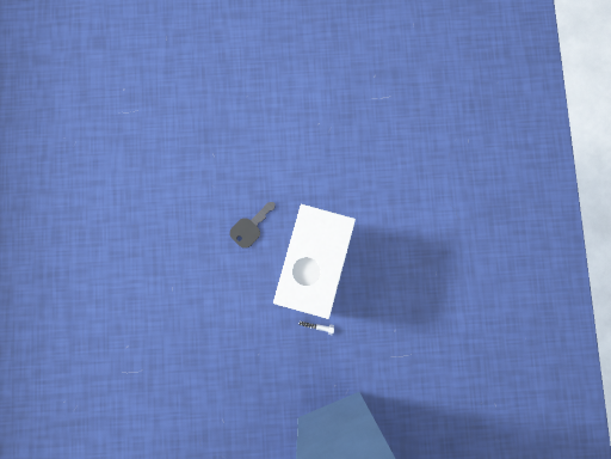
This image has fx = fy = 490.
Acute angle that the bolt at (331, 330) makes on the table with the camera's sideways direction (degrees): 12 degrees
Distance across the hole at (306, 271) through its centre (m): 0.017 metres
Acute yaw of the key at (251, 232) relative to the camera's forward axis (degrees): 43 degrees
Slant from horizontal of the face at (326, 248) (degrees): 0 degrees
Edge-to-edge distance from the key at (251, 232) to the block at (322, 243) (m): 0.022 metres
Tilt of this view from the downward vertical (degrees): 7 degrees
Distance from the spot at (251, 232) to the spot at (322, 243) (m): 0.085 metres
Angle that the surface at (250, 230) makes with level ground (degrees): 1 degree
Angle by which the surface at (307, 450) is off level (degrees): 90 degrees
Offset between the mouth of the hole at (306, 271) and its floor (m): 0.006 metres
